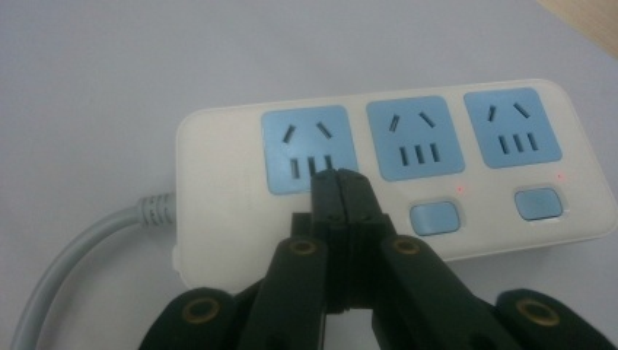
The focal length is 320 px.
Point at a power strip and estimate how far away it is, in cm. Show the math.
Location: (472, 155)
Edges: (178, 205), (595, 159)
Span in the image = sqrt((595 - 178)^2 + (205 - 159)^2) = 420 px
True span: about 16.3 cm
Depth = focal length * true span / span in the image = 320 * 16.3 / 420 = 12.4 cm
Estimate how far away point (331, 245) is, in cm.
7.7
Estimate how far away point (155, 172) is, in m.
0.146
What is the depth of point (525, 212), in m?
0.118
